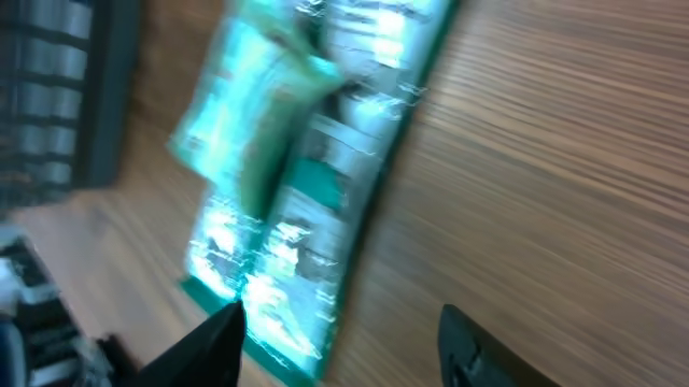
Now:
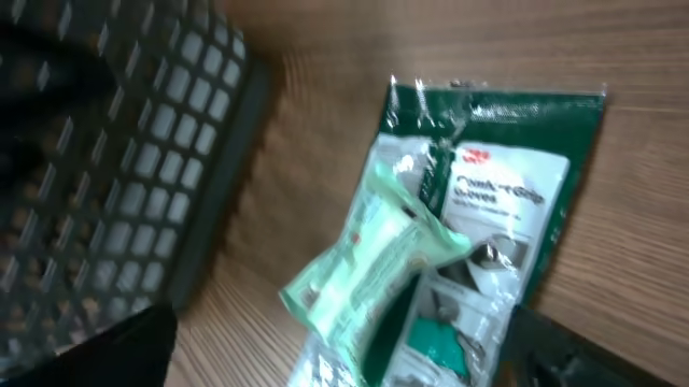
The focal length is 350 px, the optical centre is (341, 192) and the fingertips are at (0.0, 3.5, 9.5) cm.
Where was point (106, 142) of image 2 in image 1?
out of view
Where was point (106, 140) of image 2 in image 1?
out of view
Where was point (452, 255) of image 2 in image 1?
[319, 85]
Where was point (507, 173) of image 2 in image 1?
out of view
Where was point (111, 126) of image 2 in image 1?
out of view
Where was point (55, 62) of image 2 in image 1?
out of view
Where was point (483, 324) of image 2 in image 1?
[359, 160]
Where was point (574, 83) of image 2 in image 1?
out of view
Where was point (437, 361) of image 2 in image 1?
[318, 200]
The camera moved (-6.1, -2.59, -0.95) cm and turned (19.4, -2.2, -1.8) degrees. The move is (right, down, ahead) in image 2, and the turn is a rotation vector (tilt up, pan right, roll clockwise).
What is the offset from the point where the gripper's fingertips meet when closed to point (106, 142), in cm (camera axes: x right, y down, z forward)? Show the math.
Match in image 1: out of view, so can't triangulate
Depth ~ 27.0 cm
Right of the camera ~ -18.3 cm
Down from the camera ~ -3.9 cm
Offset = (right, down, depth) - fingertips = (-18.3, -3.9, 27.0) - (0.0, 3.5, 9.5) = (-18.3, -7.4, 17.5) cm
Between the fingers? no
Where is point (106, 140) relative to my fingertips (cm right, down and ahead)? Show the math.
Match in image 1: out of view, so can't triangulate
Depth ~ 26.9 cm
Right of the camera ~ -18.3 cm
Down from the camera ~ -4.1 cm
Offset = (right, down, depth) - fingertips = (-18.3, -4.1, 26.9) - (0.0, 3.5, 9.5) = (-18.3, -7.6, 17.4) cm
Between the fingers? no
